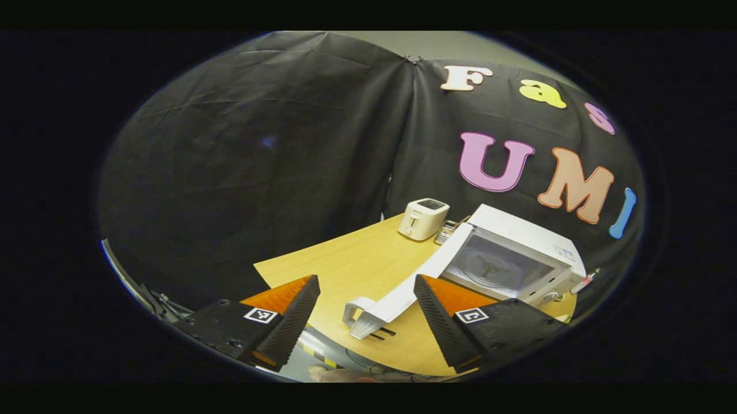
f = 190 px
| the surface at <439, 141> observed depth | 71.6 centimeters |
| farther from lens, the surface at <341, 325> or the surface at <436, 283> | the surface at <341, 325> |
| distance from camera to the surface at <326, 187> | 73.6 centimeters |
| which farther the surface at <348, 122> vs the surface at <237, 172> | the surface at <348, 122> |
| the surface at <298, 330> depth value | 8.3 centimeters |
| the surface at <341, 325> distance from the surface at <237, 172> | 58.9 centimeters |
